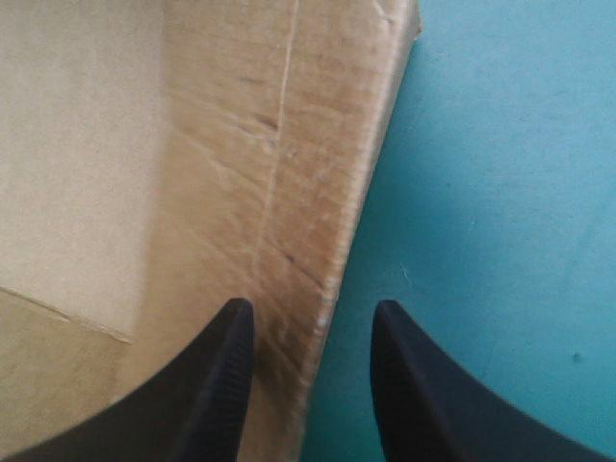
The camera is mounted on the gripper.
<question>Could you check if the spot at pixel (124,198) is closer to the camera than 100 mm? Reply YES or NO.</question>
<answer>NO.</answer>
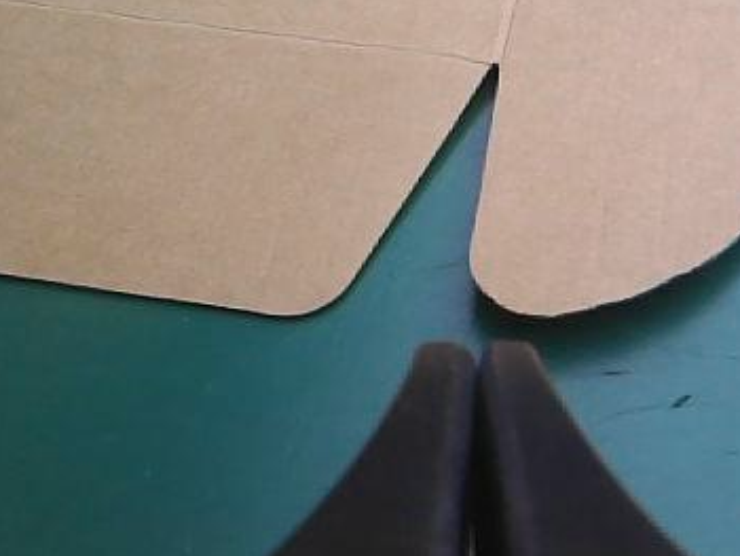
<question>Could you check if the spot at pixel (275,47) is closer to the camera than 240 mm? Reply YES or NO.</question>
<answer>NO.</answer>
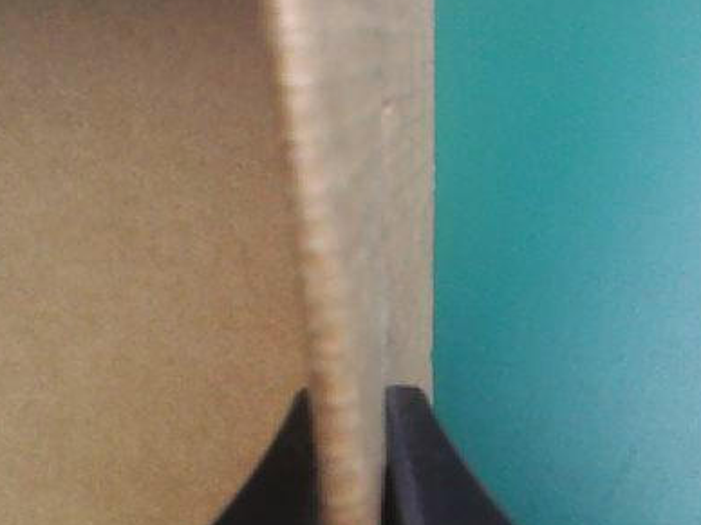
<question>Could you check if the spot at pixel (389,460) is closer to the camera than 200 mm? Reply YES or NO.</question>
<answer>YES.</answer>
